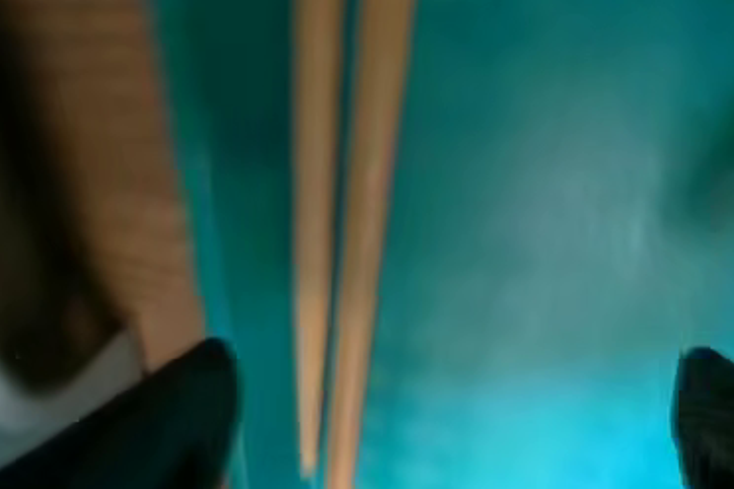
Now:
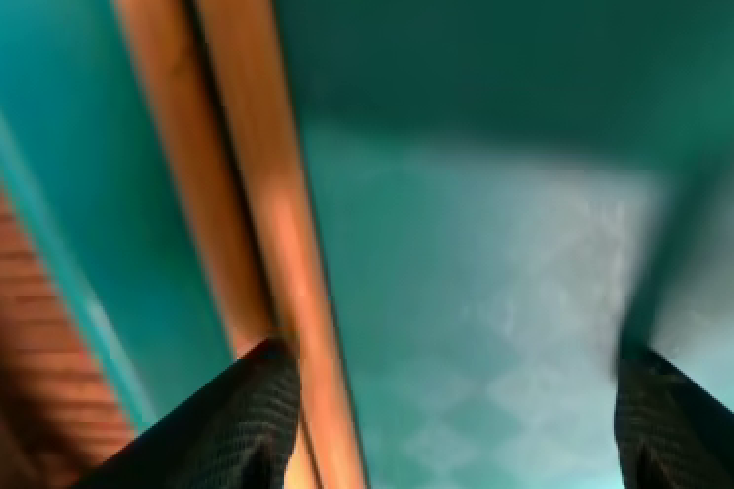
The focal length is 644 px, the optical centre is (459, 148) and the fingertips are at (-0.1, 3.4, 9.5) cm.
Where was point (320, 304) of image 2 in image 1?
[384, 191]
